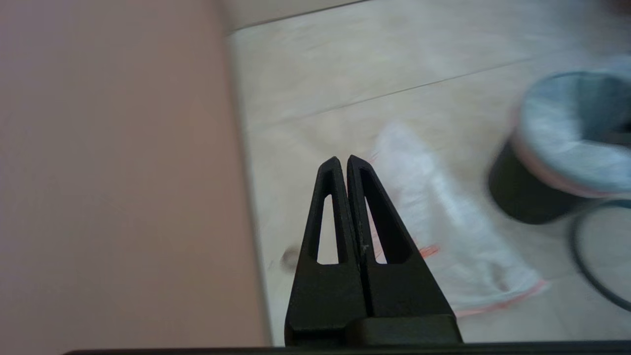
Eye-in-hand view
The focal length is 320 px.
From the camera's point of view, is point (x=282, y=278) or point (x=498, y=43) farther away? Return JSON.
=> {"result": "point (x=498, y=43)"}
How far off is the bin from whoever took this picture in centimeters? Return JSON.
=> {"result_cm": 70.3}
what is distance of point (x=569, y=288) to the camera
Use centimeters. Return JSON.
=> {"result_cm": 70.1}
